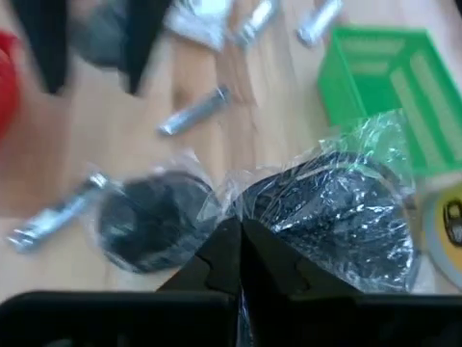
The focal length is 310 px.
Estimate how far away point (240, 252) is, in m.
0.080
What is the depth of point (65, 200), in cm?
23.6
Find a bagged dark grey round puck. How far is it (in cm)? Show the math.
Location: (153, 231)
Edge pixels: (99, 238), (202, 211)
Apparent size = √((202 − 99)² + (238 − 211)²) = 106 px
Physical size ≈ 8.0 cm
Depth = focal length × physical size / apparent size = 310 × 8.0 / 106 = 23.4 cm
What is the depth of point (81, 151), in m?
0.259
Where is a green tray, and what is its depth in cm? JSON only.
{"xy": [384, 75], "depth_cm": 34.6}
